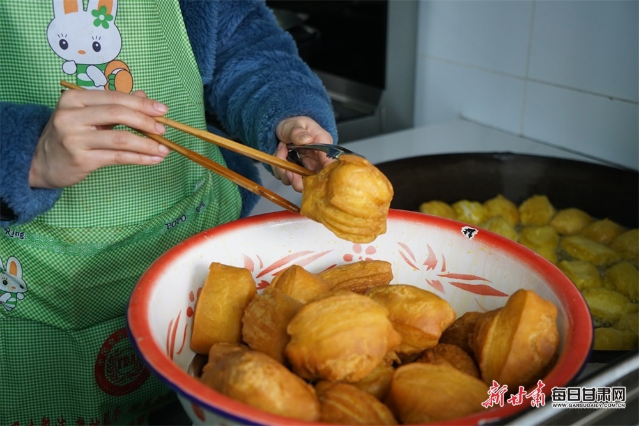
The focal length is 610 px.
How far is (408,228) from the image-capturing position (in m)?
0.68

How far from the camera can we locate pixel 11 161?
641mm

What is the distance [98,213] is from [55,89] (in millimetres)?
172

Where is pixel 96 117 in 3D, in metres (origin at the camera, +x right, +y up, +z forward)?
(-0.22, 0.09, 0.59)

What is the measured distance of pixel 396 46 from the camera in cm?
162

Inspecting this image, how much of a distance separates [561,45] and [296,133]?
30.9 inches

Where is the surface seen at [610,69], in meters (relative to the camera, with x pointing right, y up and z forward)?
(0.59, 0.29, 1.24)

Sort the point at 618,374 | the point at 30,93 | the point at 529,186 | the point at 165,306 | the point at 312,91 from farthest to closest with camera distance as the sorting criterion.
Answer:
the point at 529,186
the point at 312,91
the point at 30,93
the point at 165,306
the point at 618,374

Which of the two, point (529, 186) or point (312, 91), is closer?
point (312, 91)

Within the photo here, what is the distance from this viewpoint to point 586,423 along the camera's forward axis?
412 millimetres

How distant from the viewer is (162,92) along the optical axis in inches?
33.9

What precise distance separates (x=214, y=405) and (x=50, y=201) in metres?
0.41

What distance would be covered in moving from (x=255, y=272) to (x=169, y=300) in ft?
0.42

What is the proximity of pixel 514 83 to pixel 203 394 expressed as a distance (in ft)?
4.10

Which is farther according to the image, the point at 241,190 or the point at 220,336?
the point at 241,190

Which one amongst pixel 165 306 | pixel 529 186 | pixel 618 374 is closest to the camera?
pixel 618 374

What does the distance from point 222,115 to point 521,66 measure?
75 centimetres

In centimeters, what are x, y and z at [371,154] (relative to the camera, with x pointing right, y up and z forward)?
(12, 13, 139)

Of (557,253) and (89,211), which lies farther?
(557,253)

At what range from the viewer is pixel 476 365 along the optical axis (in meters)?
0.53

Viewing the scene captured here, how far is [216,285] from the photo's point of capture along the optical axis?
1.89 ft

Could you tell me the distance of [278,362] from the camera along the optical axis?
483mm

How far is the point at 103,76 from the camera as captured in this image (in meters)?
0.81
